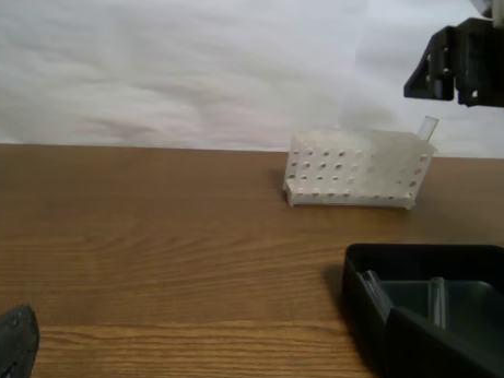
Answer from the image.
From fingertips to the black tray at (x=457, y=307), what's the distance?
35.1 cm.
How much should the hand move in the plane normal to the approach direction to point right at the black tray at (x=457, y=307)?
Right: 23.7 cm; down: 17.2 cm.
